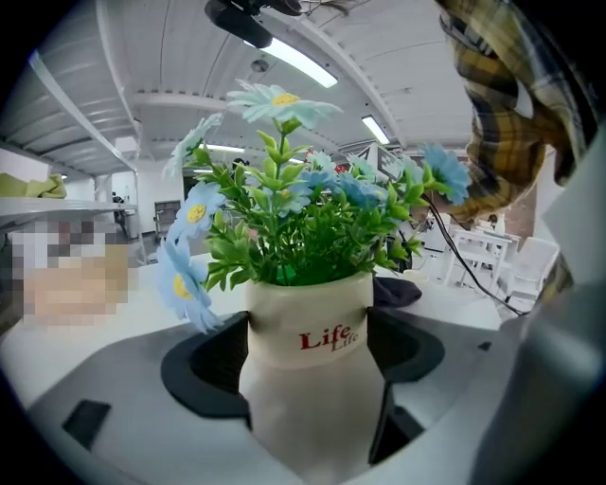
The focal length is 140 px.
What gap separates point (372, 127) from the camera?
7.195ft

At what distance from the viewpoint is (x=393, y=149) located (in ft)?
10.53

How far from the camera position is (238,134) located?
3.10 m

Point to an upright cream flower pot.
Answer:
(307,397)

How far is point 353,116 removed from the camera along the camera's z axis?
94.34 inches
